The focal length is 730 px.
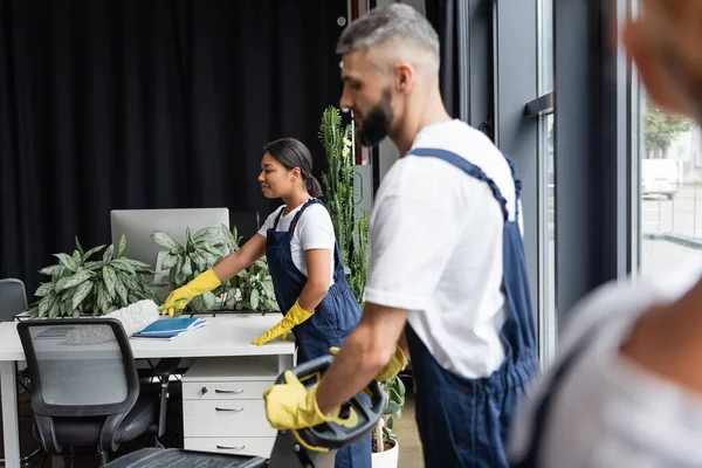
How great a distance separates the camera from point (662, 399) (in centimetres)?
43

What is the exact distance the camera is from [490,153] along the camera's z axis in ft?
4.67

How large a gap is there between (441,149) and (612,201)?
1.84 feet

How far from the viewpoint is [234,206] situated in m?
6.19

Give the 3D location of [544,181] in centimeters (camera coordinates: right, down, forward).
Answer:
(81, -22, 304)

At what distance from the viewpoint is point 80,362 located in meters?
2.79

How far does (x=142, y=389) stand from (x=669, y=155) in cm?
270

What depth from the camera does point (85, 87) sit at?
609 cm

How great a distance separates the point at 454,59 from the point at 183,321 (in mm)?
1976

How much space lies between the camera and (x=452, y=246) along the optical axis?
1.33 metres

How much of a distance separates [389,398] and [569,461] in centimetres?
291

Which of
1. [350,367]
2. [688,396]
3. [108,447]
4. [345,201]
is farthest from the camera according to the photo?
[345,201]

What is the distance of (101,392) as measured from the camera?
2.81m

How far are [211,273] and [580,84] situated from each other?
6.49 feet

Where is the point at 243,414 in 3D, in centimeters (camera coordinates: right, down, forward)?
(-43, 73, 294)

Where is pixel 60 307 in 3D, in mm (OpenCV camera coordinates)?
(-1329, 334, 3324)

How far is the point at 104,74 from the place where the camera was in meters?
6.06

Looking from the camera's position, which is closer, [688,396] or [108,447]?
[688,396]

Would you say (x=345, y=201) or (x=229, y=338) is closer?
(x=229, y=338)

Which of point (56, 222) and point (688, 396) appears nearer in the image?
point (688, 396)

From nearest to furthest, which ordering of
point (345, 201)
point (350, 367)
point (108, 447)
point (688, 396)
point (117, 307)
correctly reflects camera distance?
point (688, 396) < point (350, 367) < point (108, 447) < point (117, 307) < point (345, 201)

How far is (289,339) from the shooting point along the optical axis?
301 cm

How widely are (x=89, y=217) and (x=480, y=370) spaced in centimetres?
539
